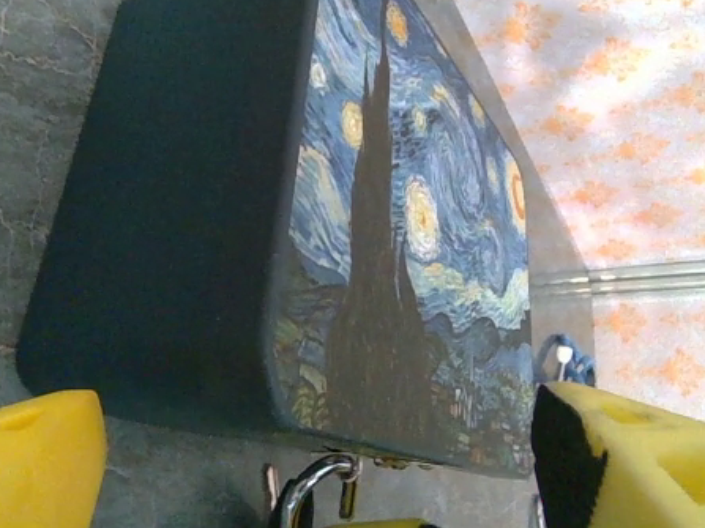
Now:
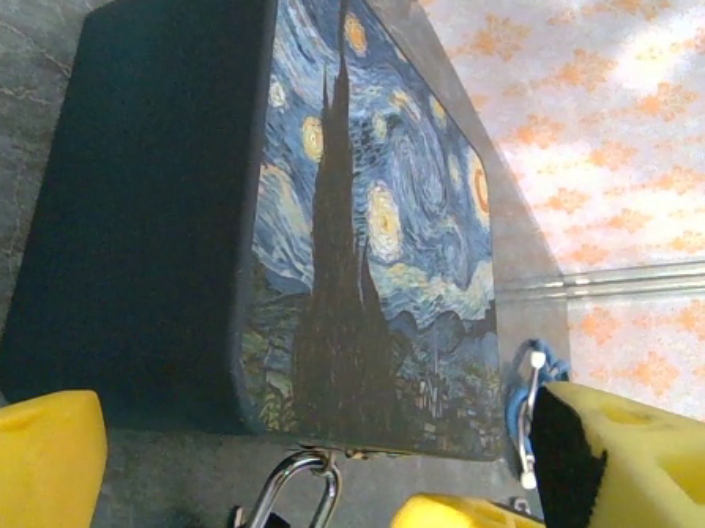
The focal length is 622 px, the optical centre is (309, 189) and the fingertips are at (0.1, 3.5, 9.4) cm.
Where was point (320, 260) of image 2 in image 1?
[358, 252]
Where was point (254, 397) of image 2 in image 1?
[287, 390]
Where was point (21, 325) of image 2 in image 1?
[42, 300]
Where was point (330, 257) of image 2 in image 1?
[367, 250]
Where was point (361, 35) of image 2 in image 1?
[403, 25]
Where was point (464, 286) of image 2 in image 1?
[500, 292]
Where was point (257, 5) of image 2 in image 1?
out of view
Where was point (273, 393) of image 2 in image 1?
[307, 388]
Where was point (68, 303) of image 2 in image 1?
[91, 277]
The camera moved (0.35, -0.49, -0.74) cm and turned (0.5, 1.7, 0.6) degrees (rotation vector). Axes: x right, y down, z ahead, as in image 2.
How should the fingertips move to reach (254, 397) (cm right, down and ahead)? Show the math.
Match in image 1: (287, 390)
Lens distortion: small
With the camera's turn undone = (287, 390) rotated by (-0.5, -1.7, -0.6) degrees = (271, 397)
Disparity in x = 271 - 254 = 17 px
Pixels from centre = 271 - 309 = -38 px
Depth = (focal length * move right - pixels from centre * move ahead) / disparity = (622 * 0.35 - (-38) * (-0.74)) / 17 = (217.7 - 28.12) / 17 = 189.58 / 17 = 11.2 cm
Right of the camera = (x - centre x) * depth / focal length = (254 - 309) * 11.2 / 622 = -1.0 cm
Down from the camera = (y - centre y) * depth / focal length = (397 - 189) * 11.2 / 622 = 3.7 cm
Offset = (right, down, depth) - fingertips = (-1.0, 3.7, 11.2) - (0.1, 3.5, 9.4) = (-1.1, 0.2, 1.8) cm
Between the fingers? no
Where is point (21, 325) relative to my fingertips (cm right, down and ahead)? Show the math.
Match in image 1: (42, 300)
Lens distortion: small
With the camera's turn undone = (42, 300) rotated by (-0.5, -1.7, -0.6) degrees = (21, 310)
Disparity in y = 310 - 325 = -15 px
Pixels from centre = 310 - 189 = 121 px
Depth = (focal length * move down - pixels from centre * move ahead) / disparity = (622 * (-0.49) - 121 * (-0.74)) / (-15) = (-304.78 - (-89.54)) / (-15) = -215.24 / (-15) = 14.3 cm
Right of the camera = (x - centre x) * depth / focal length = (21 - 309) * 14.3 / 622 = -6.6 cm
Down from the camera = (y - centre y) * depth / focal length = (325 - 189) * 14.3 / 622 = 3.1 cm
Offset = (right, down, depth) - fingertips = (-6.6, 3.1, 14.3) - (0.1, 3.5, 9.4) = (-6.7, -0.4, 4.9) cm
Between the fingers? no
